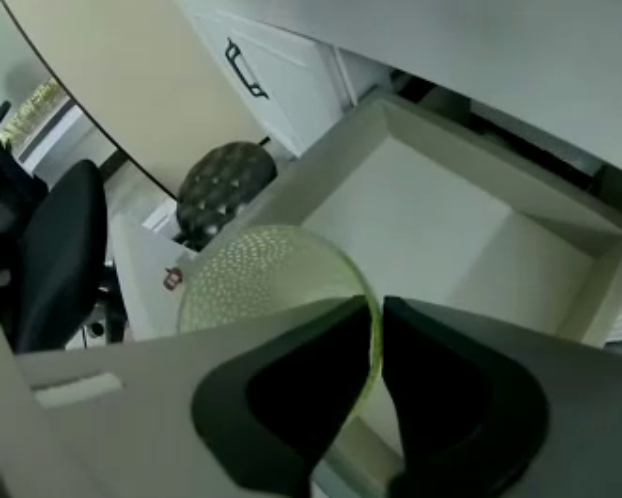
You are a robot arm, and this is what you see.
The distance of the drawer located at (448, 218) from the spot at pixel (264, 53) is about 0.311 metres.
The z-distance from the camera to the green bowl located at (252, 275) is 0.147 metres.
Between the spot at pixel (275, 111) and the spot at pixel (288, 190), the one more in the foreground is the spot at pixel (288, 190).
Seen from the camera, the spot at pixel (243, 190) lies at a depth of 0.836 metres.
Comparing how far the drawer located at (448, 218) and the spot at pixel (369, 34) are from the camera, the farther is the drawer located at (448, 218).
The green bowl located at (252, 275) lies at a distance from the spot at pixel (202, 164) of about 0.902 metres.
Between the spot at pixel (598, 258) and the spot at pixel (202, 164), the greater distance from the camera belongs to the spot at pixel (202, 164).
